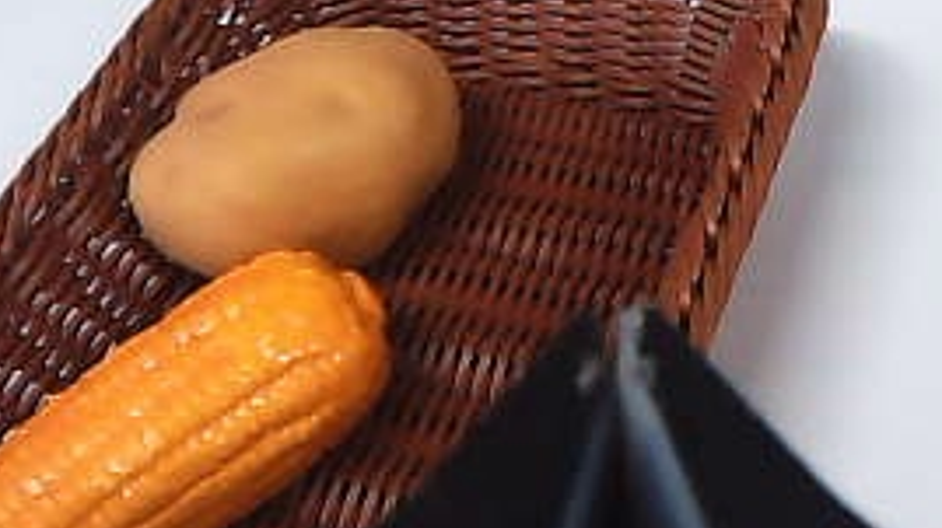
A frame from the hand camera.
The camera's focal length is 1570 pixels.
1. Should a centred tool travel away from or towards the right side of the frame to grab the basket at pixel (628, 36)?
towards
2. If a laser pointer held at the orange corn put its dot on the tan potato, in which direction across the image was it shining, right or left?
right
3. If the camera image is displayed rotated a half-turn, which side, left or right, would the tan potato be on relative to the orange corn?
left
